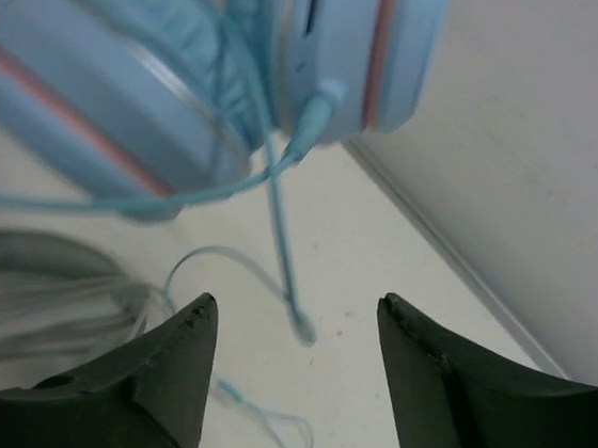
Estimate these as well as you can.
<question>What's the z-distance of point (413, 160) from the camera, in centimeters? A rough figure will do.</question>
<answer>63 centimeters</answer>
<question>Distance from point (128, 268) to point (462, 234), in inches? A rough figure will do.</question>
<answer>18 inches</answer>
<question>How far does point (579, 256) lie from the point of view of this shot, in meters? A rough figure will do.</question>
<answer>0.50 meters</answer>
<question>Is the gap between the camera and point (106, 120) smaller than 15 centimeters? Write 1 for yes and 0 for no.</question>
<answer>1</answer>
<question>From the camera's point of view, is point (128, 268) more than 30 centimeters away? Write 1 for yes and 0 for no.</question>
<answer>1</answer>
